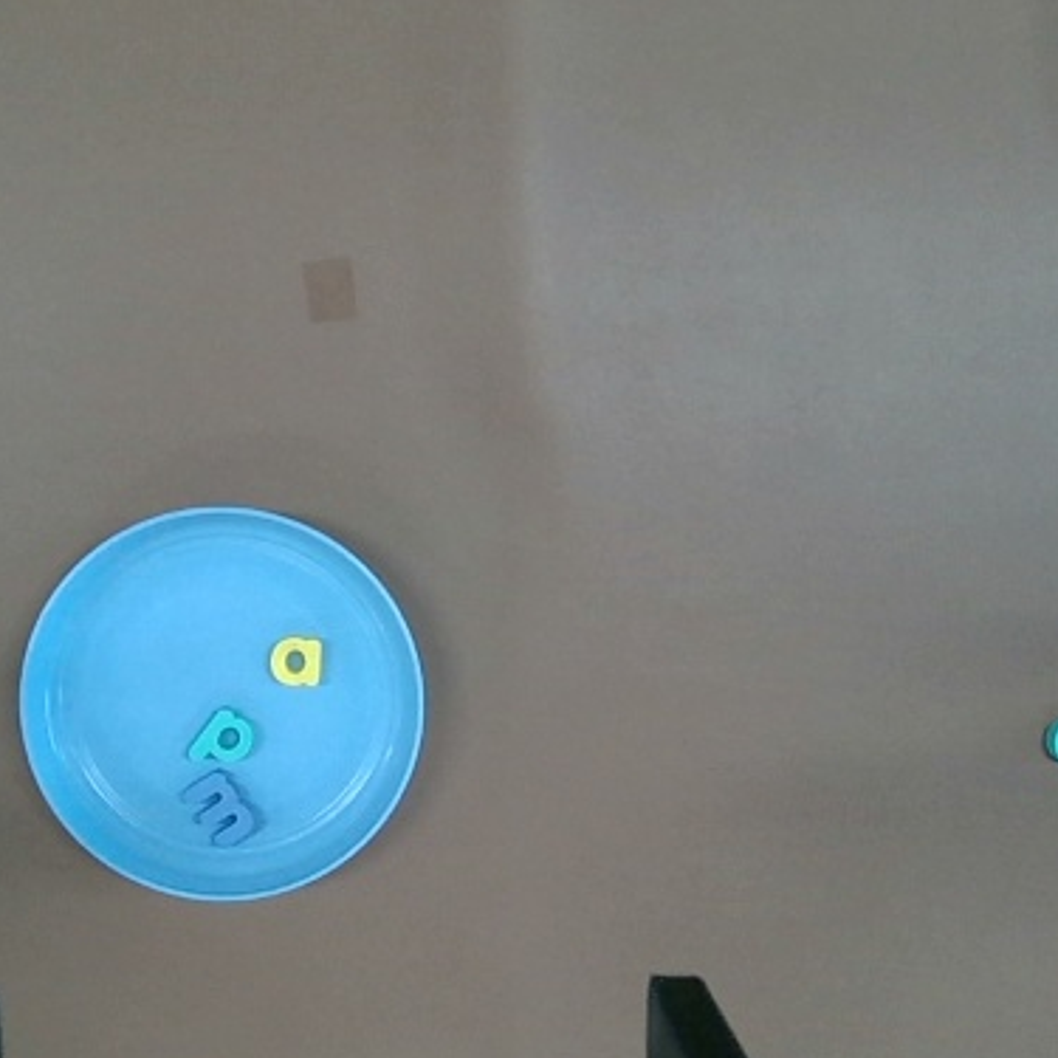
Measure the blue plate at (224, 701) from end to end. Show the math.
Physical span ≈ 19.7 cm
Endpoints: (21, 703), (421, 703)
Span in the image = 421 - 21 = 400 px
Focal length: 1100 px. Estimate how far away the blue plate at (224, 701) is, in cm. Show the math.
Depth = focal length × physical span / span in the image = 1100 × 19.7 / 400 = 54.2 cm
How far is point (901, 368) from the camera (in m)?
0.559
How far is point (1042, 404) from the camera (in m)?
0.564
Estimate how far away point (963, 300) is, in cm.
55.6
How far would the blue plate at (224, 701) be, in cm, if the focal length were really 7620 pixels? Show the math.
Depth = focal length × physical span / span in the image = 7620 × 19.7 / 400 = 375.3 cm
